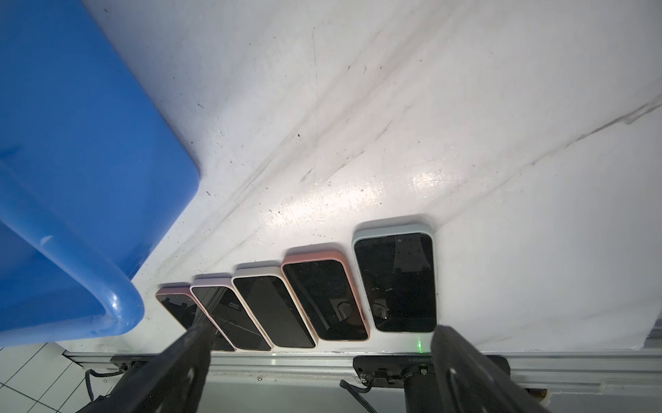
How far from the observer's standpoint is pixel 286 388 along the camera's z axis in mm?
450

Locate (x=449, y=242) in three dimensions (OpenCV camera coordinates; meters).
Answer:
(0.108, 0.030, 0.217)

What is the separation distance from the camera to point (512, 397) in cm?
6.5

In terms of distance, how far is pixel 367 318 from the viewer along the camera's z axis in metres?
0.299

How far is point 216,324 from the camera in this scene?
34.7 cm

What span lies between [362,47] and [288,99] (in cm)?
5.9

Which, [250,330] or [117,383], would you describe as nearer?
[250,330]

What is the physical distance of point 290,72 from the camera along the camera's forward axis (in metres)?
0.160

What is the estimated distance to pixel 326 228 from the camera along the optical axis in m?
0.230

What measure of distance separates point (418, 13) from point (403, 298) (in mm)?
228

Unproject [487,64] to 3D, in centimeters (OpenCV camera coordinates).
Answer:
(9.4, -8.0, 14.4)

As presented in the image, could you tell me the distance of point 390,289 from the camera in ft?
0.812

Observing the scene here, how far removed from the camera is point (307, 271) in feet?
0.826

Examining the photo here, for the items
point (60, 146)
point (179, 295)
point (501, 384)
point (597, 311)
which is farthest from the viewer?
point (179, 295)

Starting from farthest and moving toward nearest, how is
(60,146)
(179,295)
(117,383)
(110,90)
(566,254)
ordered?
(117,383)
(179,295)
(566,254)
(110,90)
(60,146)

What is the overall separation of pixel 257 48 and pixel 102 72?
0.104 m

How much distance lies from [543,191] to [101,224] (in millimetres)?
294

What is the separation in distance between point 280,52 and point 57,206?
14.6 cm

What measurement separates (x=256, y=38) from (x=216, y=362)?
510 mm

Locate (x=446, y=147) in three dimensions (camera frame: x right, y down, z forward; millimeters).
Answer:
(84, -40, 172)

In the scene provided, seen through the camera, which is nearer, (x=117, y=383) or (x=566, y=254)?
(x=566, y=254)

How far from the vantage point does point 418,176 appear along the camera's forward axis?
0.187m

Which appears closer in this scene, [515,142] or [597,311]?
[515,142]
